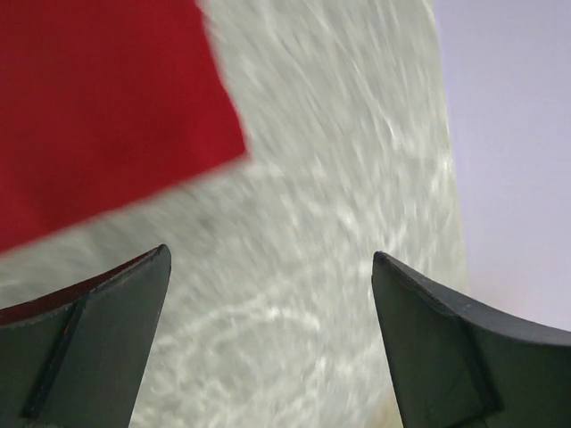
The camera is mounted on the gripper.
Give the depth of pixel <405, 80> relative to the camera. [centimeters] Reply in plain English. The distance between the lens and pixel <405, 80> is 49.3 cm.
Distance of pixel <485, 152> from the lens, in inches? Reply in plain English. Looking through the camera, pixel <485, 152> is about 22.8 in away.
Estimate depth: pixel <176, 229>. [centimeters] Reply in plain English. Along the camera's viewing axis, pixel <176, 229> is 31.6 cm out.
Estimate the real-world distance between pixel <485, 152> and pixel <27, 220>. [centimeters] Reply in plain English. Pixel <485, 152> and pixel <27, 220> are 62.7 cm apart.
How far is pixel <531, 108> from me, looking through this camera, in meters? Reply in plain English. The distance between the lens and pixel <531, 108> is 0.496 m.
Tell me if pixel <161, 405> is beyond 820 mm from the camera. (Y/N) N.
